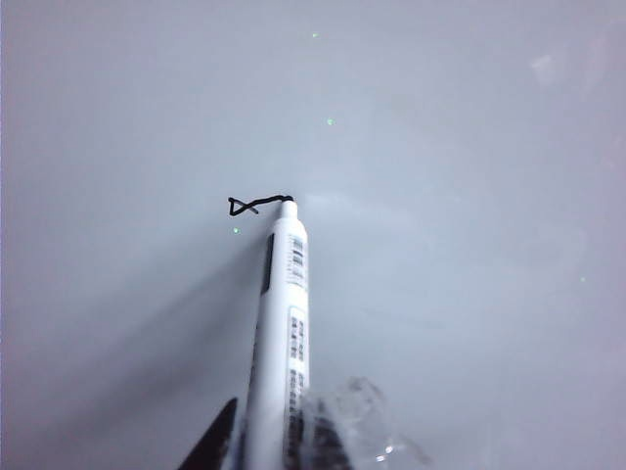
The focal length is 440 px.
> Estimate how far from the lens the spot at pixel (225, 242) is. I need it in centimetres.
about 19.4 cm
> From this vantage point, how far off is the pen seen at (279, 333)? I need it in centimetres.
about 11.8 cm
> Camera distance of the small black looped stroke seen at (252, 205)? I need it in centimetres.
about 18.6 cm
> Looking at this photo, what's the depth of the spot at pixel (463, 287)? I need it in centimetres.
about 17.4 cm
